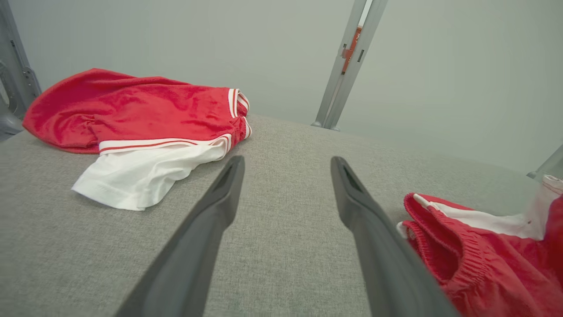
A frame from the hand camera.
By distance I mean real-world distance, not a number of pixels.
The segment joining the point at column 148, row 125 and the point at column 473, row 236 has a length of 37.3cm.
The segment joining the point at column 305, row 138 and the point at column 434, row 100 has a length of 58.4cm.
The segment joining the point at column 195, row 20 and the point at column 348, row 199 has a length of 69.5cm.
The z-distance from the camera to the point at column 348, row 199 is 8.2cm.
